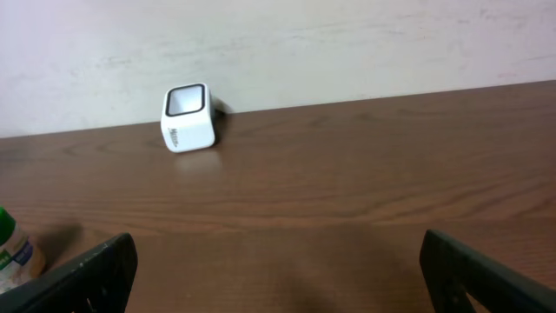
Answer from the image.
Operator: How far forward is the bottle located at x=22, y=256, measured from the fingertips along where the gripper points? [mm] Just the number.
Robot: 159
Operator: Measure the sideways offset of the bottle located at x=22, y=256 from the jaws. [mm] Just the number. Count right as positive.
Robot: -279
